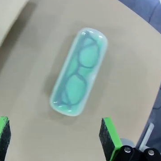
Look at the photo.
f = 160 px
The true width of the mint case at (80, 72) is 7 centimeters.
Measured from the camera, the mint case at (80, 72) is 30 centimeters away.
